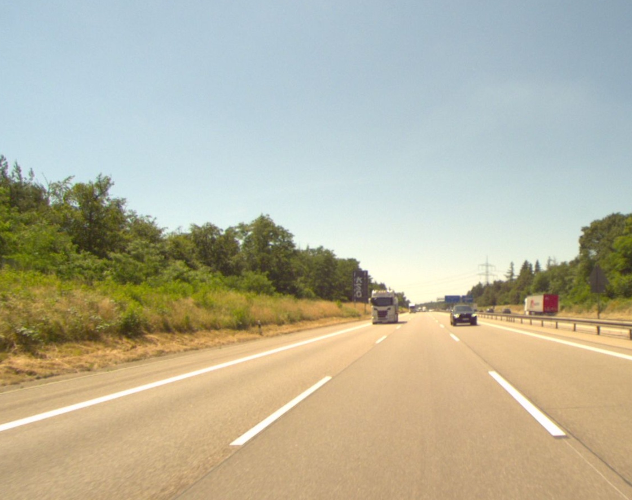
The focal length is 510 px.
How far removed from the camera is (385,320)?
5439 cm

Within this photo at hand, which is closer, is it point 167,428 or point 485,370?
point 167,428

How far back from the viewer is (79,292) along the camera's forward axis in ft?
74.6

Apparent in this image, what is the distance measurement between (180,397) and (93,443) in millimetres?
3811

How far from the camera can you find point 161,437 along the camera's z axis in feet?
24.6

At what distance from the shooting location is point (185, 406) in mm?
9788

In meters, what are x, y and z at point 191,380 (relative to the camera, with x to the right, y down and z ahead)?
(-3.12, 3.52, 14.22)

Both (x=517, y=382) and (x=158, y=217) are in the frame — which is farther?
(x=158, y=217)

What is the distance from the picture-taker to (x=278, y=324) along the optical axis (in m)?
41.8

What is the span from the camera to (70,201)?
59327mm

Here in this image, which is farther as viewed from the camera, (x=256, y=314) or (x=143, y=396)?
(x=256, y=314)

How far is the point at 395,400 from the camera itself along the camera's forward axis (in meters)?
8.87

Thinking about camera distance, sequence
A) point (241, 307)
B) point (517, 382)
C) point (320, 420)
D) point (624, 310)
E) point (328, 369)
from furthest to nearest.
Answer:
point (624, 310)
point (241, 307)
point (328, 369)
point (517, 382)
point (320, 420)

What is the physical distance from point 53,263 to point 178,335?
42.4ft

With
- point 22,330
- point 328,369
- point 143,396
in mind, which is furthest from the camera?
point 22,330

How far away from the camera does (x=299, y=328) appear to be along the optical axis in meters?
42.1

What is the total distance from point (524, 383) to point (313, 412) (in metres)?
4.46

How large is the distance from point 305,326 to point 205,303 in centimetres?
1346

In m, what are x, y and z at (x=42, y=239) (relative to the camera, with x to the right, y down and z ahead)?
(-14.54, -0.20, 32.65)

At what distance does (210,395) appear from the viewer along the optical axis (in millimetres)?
10890

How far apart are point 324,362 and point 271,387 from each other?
502cm

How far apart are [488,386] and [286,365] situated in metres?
7.74

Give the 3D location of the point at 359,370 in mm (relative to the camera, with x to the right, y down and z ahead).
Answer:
(1280, 3306, 13711)
